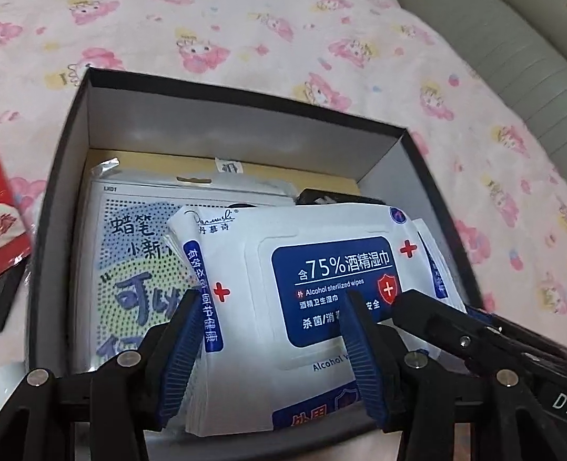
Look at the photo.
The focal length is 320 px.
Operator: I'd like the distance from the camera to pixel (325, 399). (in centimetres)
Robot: 12.6cm.
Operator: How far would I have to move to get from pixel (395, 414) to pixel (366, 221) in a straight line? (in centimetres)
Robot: 11.6cm.
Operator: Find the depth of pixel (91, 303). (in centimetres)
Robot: 17.3cm.
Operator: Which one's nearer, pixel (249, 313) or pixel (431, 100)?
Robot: Pixel (249, 313).
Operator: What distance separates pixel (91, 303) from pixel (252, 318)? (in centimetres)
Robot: 11.8cm.
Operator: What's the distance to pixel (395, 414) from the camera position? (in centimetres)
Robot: 6.4cm.
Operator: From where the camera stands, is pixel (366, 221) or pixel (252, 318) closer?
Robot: Pixel (252, 318).
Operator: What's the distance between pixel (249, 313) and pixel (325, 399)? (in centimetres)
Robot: 5.1cm.
